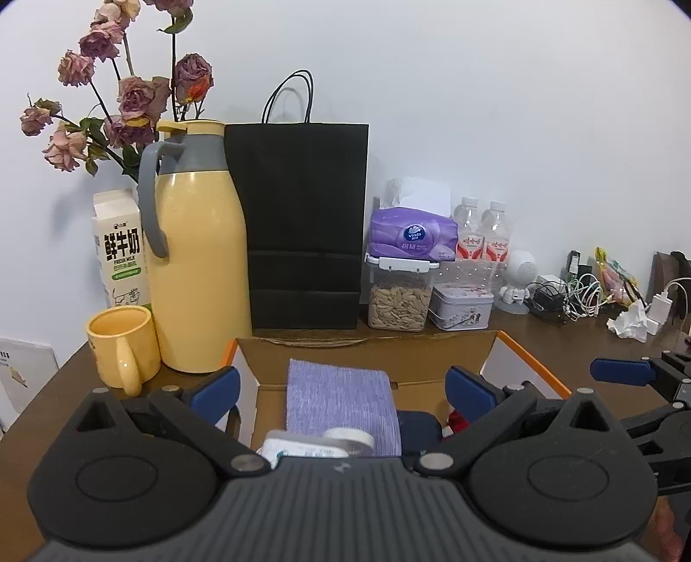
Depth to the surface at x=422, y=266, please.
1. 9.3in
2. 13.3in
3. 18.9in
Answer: 3.
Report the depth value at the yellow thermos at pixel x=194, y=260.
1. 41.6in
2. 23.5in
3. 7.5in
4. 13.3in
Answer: 4.
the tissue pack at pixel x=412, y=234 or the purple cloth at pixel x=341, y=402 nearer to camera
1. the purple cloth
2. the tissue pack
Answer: 1.
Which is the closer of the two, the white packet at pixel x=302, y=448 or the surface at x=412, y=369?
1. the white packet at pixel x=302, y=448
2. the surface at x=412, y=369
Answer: 1.
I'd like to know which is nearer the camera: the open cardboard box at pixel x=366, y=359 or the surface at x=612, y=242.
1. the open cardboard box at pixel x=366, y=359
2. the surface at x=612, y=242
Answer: 1.
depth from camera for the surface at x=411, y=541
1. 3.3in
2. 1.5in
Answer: 2.
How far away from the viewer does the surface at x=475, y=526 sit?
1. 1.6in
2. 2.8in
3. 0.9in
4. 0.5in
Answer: 1.
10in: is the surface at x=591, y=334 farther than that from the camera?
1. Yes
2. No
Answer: 1.
